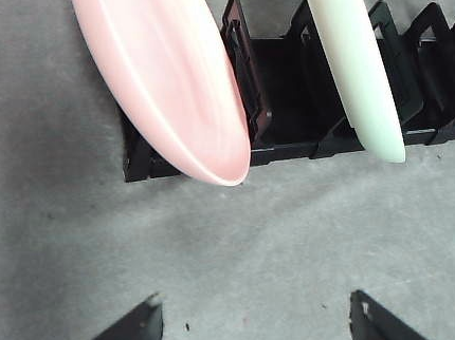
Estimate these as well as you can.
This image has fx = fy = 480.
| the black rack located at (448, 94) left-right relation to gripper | right |
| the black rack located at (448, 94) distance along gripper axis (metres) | 0.361 |
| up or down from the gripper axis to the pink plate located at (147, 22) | up |
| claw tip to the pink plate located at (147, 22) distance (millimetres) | 255 |
